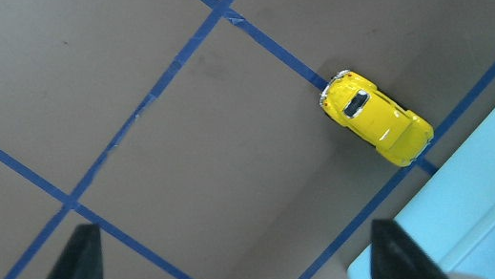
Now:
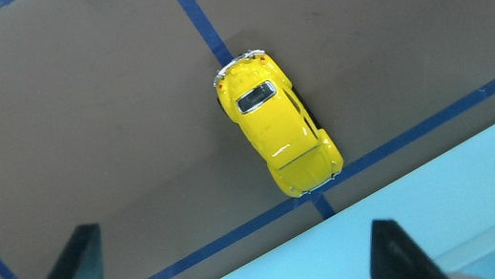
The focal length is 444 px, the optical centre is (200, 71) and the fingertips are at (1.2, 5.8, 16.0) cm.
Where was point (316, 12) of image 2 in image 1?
[374, 30]
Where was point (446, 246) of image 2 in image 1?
out of view
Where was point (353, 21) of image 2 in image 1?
[403, 26]
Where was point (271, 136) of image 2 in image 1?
[376, 127]
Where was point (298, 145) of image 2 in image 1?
[397, 127]
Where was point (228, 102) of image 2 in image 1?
[336, 114]
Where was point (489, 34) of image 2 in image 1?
out of view
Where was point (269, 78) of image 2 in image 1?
[360, 88]
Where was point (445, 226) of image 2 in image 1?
out of view
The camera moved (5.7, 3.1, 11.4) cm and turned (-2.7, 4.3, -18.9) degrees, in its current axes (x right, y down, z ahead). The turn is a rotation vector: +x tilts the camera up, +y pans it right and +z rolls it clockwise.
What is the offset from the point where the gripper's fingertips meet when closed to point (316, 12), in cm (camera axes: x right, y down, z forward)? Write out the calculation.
Same point in image 1: (374, 30)
Lens distortion: small
Corrected for the turn = (374, 30) rotated by (2.7, -4.3, 18.9) degrees = (345, 62)
Parallax in y = 62 - 12 = 50 px
Pixels from centre = 62 - 71 = -9 px
Depth = (focal length · move down - pixels from centre · move ahead) / parallax = (444 · 3.1 - (-9) · 11.4) / 50 = (1376.4 - (-102.6)) / 50 = 1479 / 50 = 29.6 cm
Right of the camera = (x - centre x) · depth / focal length = (316 - 200) · 29.6 / 444 = 7.7 cm
Down from the camera = (y - centre y) · depth / focal length = (12 - 71) · 29.6 / 444 = -3.9 cm
Offset = (right, down, depth) - fingertips = (7.7, -3.9, 29.6) - (1.2, 5.8, 16.0) = (6.5, -9.7, 13.6) cm
Between the fingers? no
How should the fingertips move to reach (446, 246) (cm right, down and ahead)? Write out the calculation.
Same point in image 1: out of view, so can't triangulate
Depth by eye ≈ 33.3 cm
Right of the camera ≈ 18.6 cm
Down from the camera ≈ 13.1 cm
Offset = (right, down, depth) - fingertips = (18.6, 13.1, 33.3) - (1.2, 5.8, 16.0) = (17.4, 7.3, 17.3) cm
Between the fingers? no
